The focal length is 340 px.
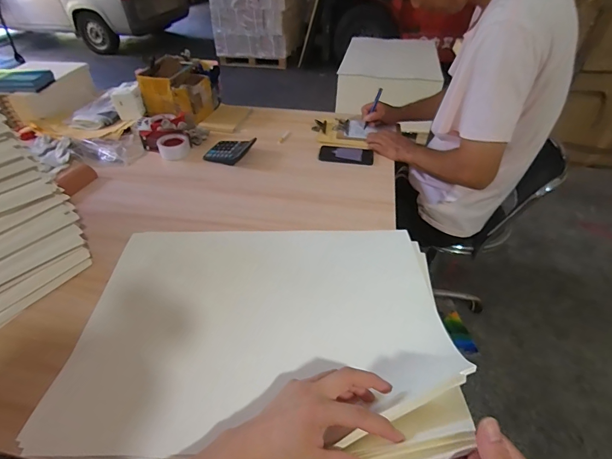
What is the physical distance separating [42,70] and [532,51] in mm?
1564

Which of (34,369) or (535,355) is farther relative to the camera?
(535,355)

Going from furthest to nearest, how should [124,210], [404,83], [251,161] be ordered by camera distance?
[404,83] → [251,161] → [124,210]

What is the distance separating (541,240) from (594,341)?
0.657 m

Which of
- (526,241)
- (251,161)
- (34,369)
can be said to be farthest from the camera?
(526,241)

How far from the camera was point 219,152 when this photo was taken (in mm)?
1027

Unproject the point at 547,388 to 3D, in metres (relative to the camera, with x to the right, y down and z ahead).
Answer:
(0.929, 0.613, 1.324)

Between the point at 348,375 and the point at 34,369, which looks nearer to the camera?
the point at 348,375

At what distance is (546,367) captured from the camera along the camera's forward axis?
4.576 ft

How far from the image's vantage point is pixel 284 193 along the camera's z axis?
90.3 cm

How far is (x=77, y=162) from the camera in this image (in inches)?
40.18

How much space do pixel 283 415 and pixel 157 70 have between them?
51.23 inches

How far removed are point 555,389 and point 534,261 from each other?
2.516 feet

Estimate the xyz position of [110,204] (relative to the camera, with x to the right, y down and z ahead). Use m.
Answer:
(-0.515, -0.067, 0.866)

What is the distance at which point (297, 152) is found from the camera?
106.5 centimetres

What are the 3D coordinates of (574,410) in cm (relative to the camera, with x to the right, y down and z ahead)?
(98.2, 66.4, 125.8)

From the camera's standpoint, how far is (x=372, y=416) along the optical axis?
33.1 cm

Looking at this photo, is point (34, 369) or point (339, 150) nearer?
point (34, 369)

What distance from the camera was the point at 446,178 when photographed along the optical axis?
0.853 m

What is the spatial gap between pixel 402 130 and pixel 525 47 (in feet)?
1.796

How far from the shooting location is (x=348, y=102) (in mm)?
2641

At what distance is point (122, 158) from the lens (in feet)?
3.423

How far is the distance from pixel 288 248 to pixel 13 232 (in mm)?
500
